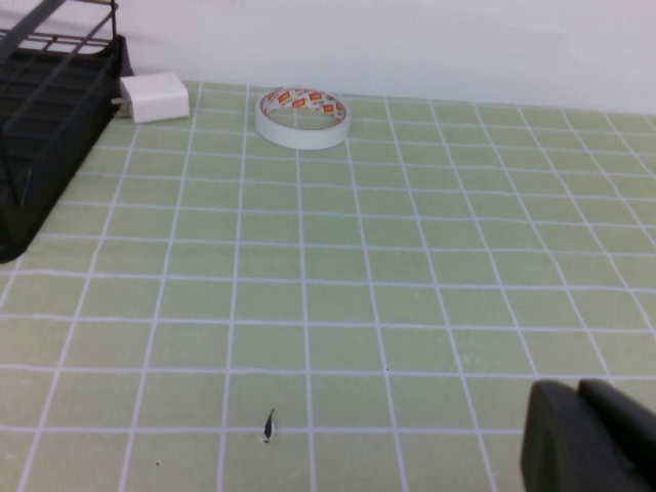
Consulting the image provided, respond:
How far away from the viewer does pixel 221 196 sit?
0.515 meters

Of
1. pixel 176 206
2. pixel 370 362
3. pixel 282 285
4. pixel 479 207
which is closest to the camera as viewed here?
pixel 370 362

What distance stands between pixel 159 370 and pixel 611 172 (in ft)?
1.560

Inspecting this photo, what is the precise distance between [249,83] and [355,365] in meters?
0.394

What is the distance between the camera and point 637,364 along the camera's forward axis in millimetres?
426

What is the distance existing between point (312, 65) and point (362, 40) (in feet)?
0.193

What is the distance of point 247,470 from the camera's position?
0.336 meters

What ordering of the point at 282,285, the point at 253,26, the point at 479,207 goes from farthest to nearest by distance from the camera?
the point at 253,26 > the point at 479,207 > the point at 282,285

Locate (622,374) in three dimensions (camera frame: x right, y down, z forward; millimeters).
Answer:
(198, 77, 419)

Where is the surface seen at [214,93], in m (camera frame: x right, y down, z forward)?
(-0.115, -0.171, 0.644)

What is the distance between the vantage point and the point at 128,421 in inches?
13.76

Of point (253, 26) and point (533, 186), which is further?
point (253, 26)

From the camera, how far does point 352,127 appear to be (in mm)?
626

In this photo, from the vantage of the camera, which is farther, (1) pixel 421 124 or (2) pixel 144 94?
(1) pixel 421 124

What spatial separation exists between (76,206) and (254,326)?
0.600 feet

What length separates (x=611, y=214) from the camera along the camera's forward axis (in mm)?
562

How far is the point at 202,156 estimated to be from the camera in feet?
1.824

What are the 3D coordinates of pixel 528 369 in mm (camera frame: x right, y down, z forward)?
(134, 73, 413)

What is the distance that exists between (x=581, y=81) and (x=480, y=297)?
14.75 inches

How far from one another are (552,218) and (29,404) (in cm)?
42.9

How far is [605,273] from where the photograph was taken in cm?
49.8

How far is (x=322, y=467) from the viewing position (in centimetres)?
34.2

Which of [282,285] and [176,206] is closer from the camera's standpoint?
[282,285]
